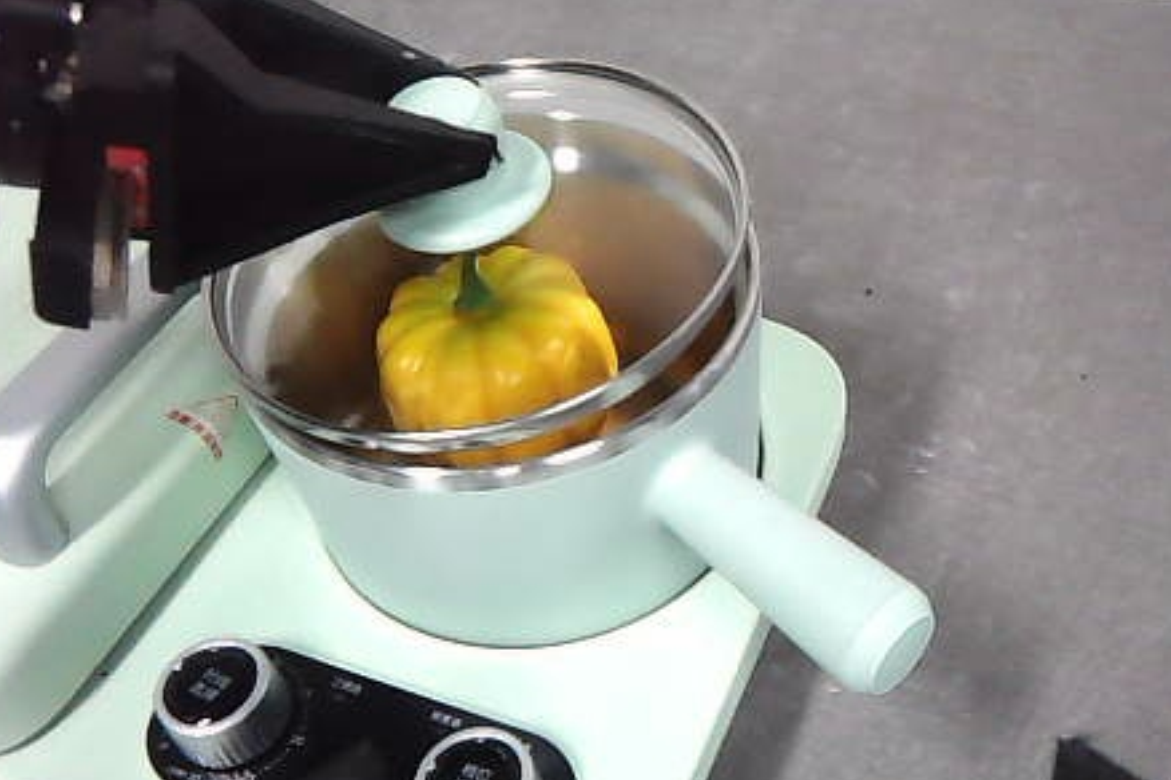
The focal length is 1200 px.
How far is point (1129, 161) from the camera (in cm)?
60.1
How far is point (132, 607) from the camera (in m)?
0.378
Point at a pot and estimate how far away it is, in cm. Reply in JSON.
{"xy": [536, 551], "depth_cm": 33.5}
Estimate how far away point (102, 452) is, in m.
0.377
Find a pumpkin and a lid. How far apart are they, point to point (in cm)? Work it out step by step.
Pumpkin: at (493, 340), depth ≈ 38.4 cm
Lid: at (656, 161), depth ≈ 38.0 cm
Difference across the image ≈ 7.7 cm
Depth difference = 38.4 - 38.0 = 0.4 cm
Total distance = √(difference across the image² + depth difference²) = √(7.7² + 0.4²) = 7.7 cm
